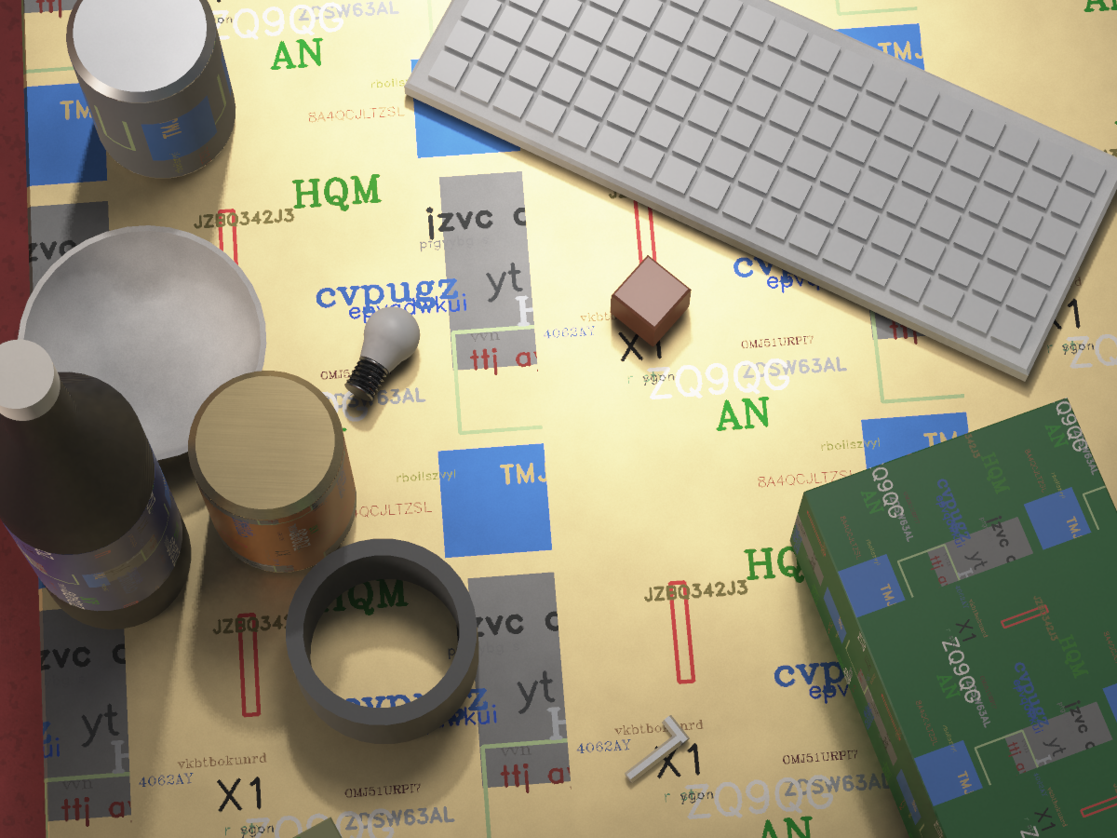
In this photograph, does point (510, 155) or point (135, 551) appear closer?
point (135, 551)

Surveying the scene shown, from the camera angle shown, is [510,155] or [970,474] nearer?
[970,474]

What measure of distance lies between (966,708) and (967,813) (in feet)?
0.16

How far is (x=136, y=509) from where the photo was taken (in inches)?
55.19

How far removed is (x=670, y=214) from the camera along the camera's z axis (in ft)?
5.29

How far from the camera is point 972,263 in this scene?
159.2 centimetres

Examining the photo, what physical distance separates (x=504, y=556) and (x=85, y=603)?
21.3cm

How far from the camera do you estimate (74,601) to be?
1.50 m

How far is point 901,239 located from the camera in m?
1.60

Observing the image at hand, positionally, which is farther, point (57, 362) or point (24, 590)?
point (24, 590)

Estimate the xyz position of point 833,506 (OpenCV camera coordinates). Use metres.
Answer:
(0.131, 0.041, 1.475)

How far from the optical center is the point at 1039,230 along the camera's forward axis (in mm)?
1601

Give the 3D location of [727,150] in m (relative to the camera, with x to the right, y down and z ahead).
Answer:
(0.088, -0.140, 1.610)

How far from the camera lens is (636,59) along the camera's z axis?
64.11 inches

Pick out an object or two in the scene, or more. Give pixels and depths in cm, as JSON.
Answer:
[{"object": "can", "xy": [154, 82], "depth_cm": 152.0}, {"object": "bulb", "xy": [383, 349], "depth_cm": 157.0}]

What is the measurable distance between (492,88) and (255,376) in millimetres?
237

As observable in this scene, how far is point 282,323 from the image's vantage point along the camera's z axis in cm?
160.0

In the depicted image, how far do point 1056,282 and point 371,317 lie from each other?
0.35 meters
